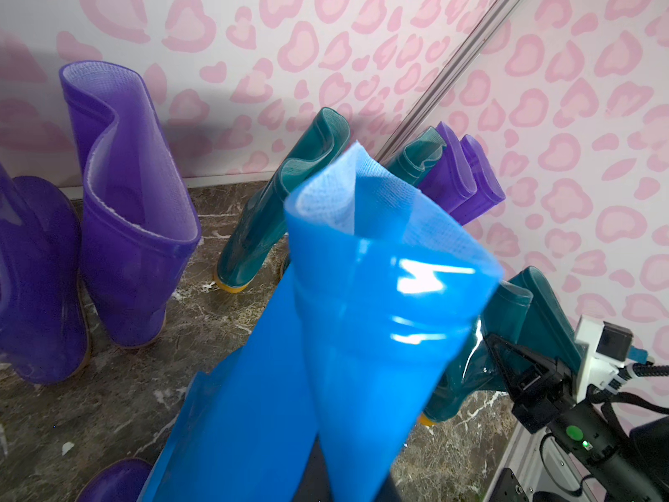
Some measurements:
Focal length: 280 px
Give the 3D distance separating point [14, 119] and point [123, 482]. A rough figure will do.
39 centimeters.
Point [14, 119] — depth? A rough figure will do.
33 centimeters.
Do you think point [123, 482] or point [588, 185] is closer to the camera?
Point [123, 482].
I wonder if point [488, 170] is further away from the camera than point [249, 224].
Yes.
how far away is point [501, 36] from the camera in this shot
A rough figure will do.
59 centimeters.
